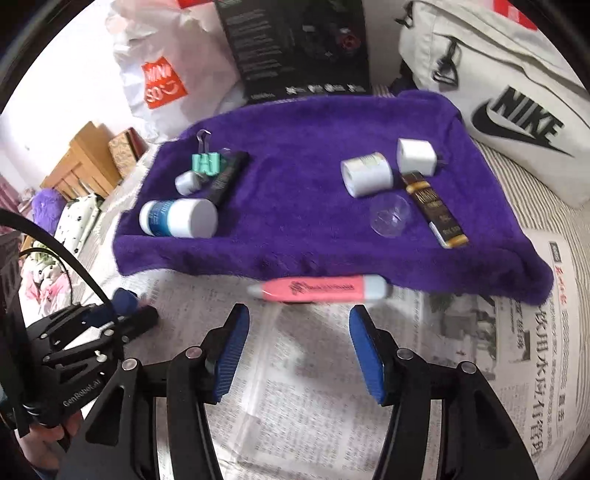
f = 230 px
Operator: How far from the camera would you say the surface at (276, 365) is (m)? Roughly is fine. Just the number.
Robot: 0.13
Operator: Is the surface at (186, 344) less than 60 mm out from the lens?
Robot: no
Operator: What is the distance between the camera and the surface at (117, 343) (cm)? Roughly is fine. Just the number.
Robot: 11
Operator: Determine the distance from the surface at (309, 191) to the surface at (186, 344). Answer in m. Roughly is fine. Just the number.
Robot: 0.16
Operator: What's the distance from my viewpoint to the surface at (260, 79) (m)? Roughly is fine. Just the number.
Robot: 0.29
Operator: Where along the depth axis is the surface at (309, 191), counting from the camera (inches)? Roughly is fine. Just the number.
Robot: 7
